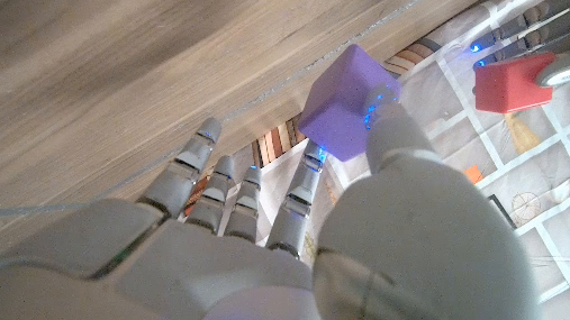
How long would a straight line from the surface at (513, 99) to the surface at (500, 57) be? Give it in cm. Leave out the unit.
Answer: 11.8
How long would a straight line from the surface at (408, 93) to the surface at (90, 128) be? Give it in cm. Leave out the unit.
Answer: 65.7
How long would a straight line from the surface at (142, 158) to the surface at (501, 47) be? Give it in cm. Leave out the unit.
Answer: 49.0
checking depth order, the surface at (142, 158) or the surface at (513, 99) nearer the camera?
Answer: surface at (513, 99)
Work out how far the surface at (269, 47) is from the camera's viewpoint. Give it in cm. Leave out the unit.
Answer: 28.6
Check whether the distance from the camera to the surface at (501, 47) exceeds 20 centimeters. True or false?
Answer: True.
